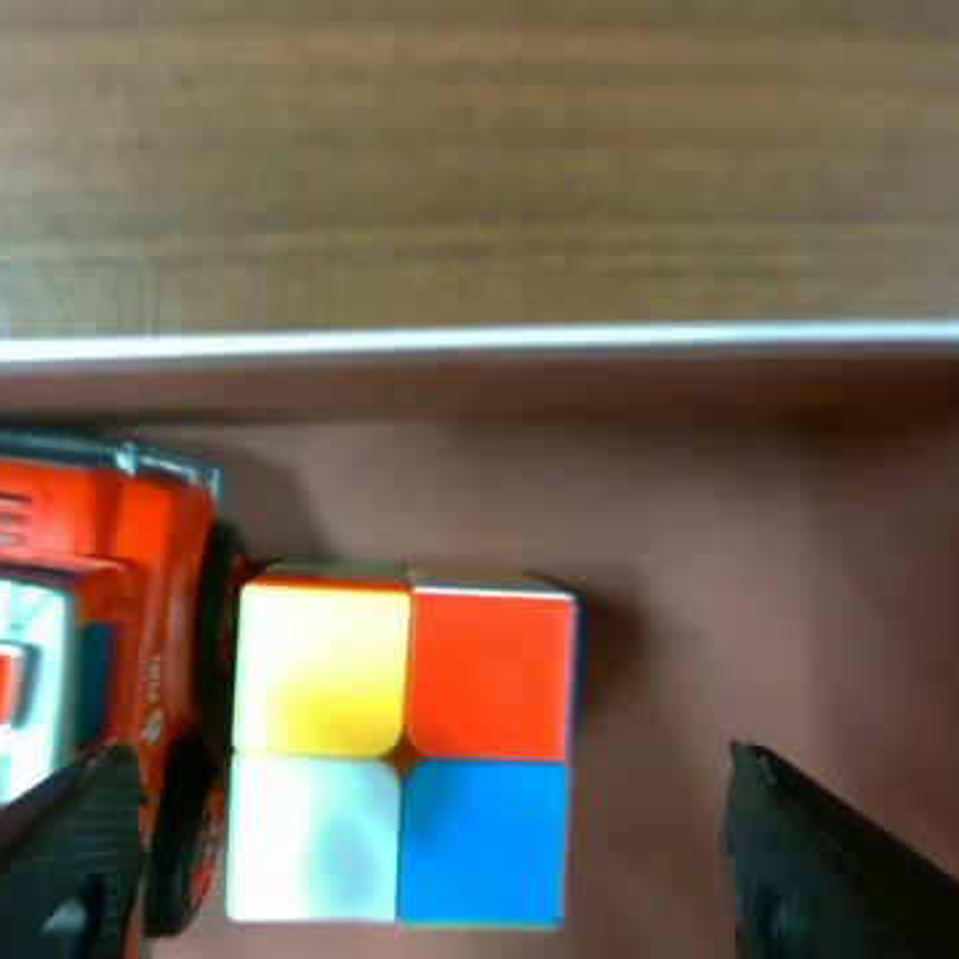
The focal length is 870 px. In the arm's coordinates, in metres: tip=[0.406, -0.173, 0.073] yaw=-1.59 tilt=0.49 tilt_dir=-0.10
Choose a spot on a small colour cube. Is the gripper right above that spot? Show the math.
Small colour cube: pixel (310, 883)
Spot straight below the gripper: (414, 661)
Offset right in the image ≈ -0.015 m
Offset up in the image ≈ -0.019 m
Image right, in the arm's axes = (cos(yaw), sin(yaw)) = (cos(-1.59), sin(-1.59)) = (-0.019, -1.000)
Image up, in the arm's axes = (-sin(yaw), cos(yaw)) = (1.000, -0.019)
Move = offset right × image right + offset up × image up = -0.015 × (-0.019, -1.000) + (-0.019) × (1.000, -0.019) = (-0.019, 0.015) m
New position = tip + move = (0.406, -0.173) + (-0.019, 0.015) = (0.387, -0.158) m
Distance to move = √((-0.019)² + 0.015²) = 0.024 m
Lined up (within 0.02 m)? 0.024 ≥ 0.02, so no
